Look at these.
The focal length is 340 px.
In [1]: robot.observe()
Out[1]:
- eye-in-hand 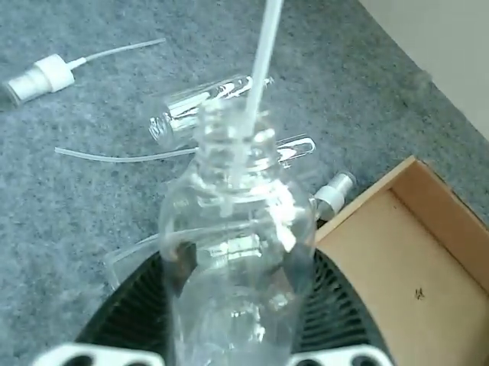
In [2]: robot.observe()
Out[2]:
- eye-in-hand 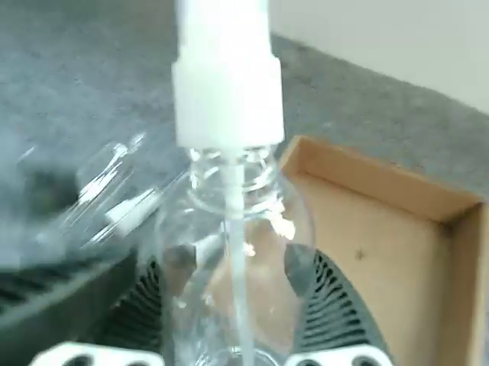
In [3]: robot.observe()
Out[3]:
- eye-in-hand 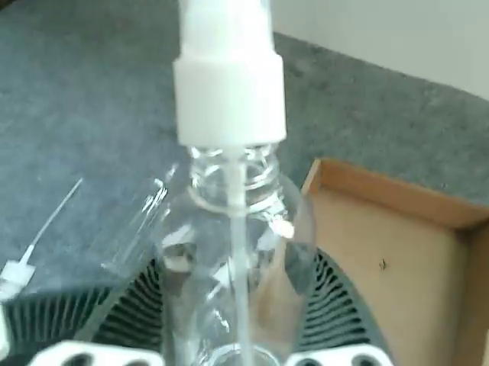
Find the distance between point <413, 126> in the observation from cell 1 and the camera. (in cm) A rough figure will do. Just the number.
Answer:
37
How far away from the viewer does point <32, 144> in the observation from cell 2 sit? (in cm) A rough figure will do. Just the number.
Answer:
32
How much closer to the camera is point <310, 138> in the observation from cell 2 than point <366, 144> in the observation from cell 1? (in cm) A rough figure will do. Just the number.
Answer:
5
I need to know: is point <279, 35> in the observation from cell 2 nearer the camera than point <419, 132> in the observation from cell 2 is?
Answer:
no
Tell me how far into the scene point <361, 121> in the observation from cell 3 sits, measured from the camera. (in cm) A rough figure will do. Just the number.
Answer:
37
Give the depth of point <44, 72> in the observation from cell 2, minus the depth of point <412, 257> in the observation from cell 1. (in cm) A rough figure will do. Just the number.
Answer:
11
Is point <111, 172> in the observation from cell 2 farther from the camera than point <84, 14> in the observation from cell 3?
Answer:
no
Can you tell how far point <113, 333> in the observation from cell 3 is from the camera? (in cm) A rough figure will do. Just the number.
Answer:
8
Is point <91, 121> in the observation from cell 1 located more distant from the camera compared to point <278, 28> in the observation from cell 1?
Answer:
no
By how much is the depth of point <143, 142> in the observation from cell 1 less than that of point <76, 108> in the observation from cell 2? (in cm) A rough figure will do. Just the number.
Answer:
10
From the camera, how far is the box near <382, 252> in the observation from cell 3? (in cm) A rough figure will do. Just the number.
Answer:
29
